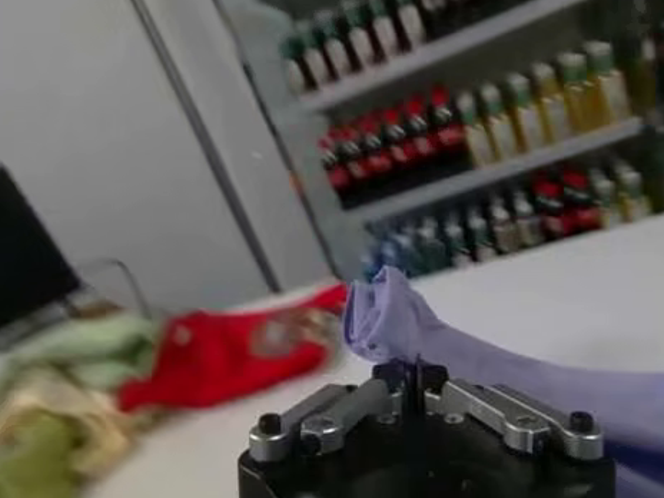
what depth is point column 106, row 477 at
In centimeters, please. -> 50.3
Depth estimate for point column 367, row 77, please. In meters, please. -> 1.239
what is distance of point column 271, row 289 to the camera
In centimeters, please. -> 219.8
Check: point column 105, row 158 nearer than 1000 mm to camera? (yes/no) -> No.
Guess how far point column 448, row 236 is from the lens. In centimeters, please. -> 135.3
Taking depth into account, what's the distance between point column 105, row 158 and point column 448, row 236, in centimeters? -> 157.1
